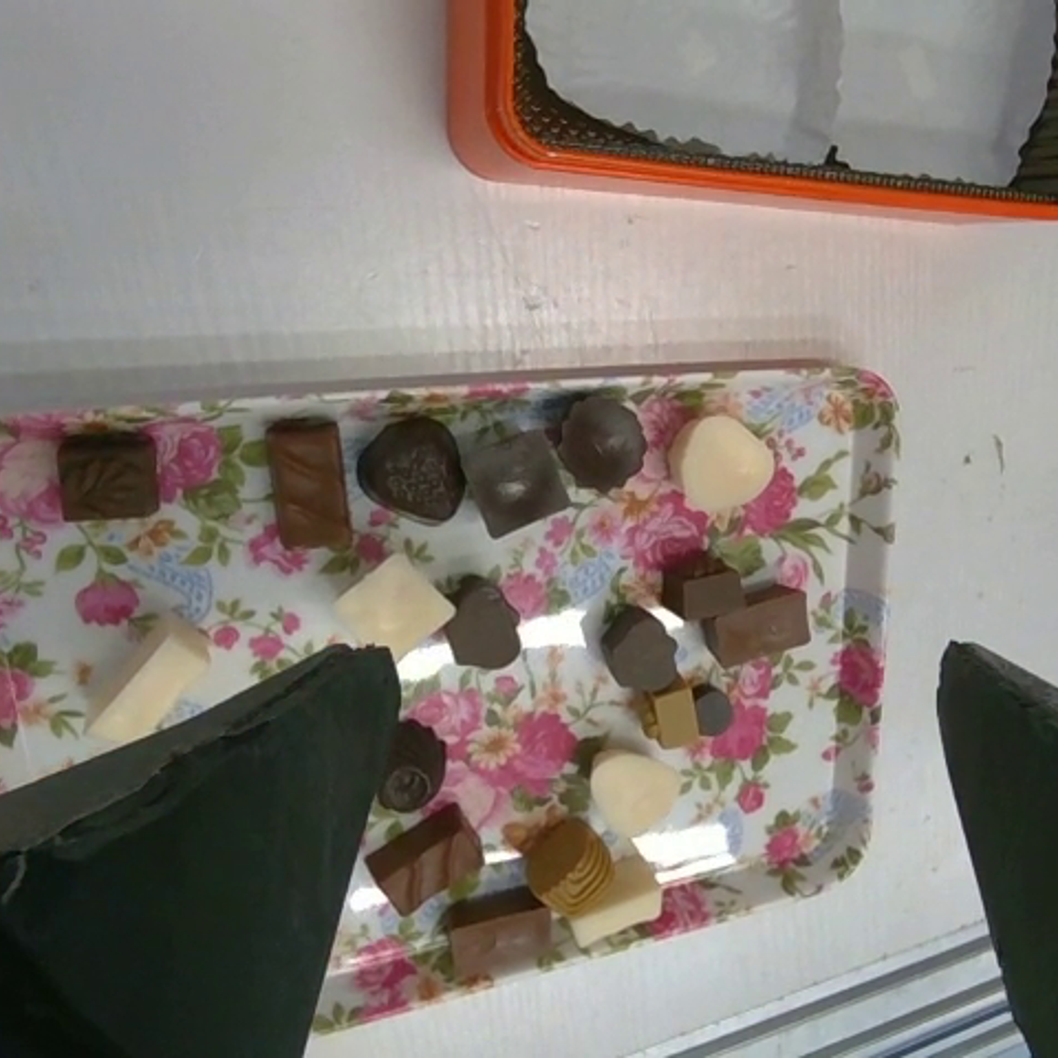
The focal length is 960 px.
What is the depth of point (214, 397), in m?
0.257
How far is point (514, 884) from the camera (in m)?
0.349
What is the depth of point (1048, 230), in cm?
36.8
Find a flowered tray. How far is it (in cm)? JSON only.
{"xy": [47, 589], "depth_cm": 26.4}
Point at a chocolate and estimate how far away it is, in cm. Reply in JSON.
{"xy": [106, 461], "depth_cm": 24.9}
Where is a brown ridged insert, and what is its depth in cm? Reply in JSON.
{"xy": [1054, 155], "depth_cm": 31.6}
